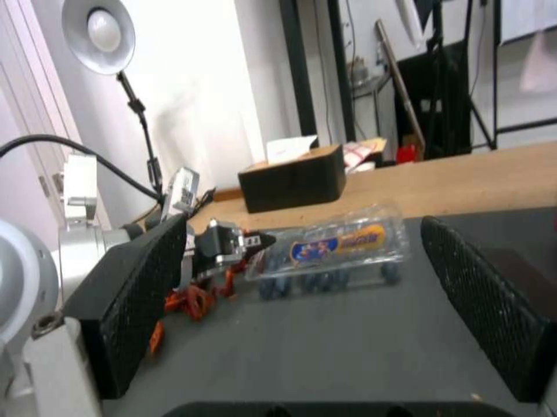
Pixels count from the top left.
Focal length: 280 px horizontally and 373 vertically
Distance from camera to the spot at pixel (180, 21): does it exceed 0.3 meters?
Yes
Which is closest to the camera between the container @ (331, 252) and the spot at pixel (102, 63)?
Going with the container @ (331, 252).
Pick the farther one: the spot at pixel (152, 257) or the spot at pixel (362, 158).
The spot at pixel (362, 158) is the farther one.
Guess how far the spot at pixel (230, 236) is from the lens. I need it in meters.
0.33 meters or so.
Does the spot at pixel (181, 339) sit beyond the 0.86 meters mark from the camera?
No
